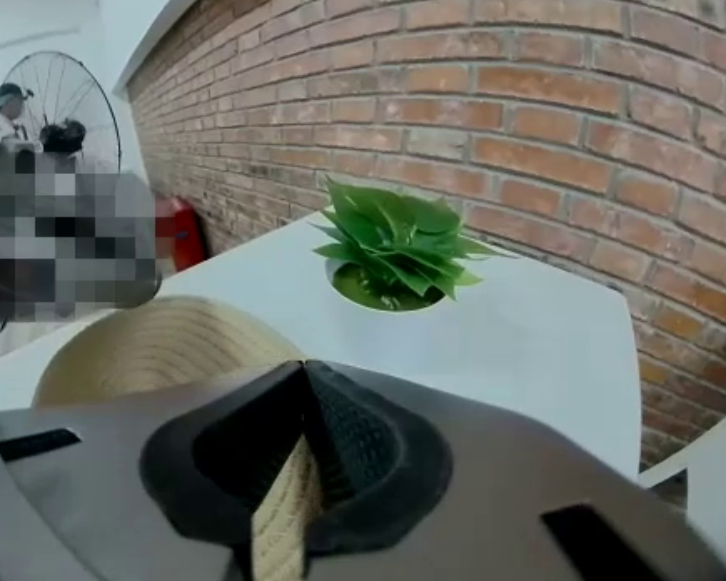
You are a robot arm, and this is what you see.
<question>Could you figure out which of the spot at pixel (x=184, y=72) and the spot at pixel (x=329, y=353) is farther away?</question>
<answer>The spot at pixel (x=184, y=72).</answer>
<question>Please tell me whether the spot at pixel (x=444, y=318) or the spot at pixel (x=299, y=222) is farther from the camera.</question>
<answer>The spot at pixel (x=299, y=222).</answer>
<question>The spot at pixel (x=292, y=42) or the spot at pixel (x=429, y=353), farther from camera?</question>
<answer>The spot at pixel (x=292, y=42).</answer>
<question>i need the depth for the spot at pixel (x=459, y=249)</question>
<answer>19cm.</answer>
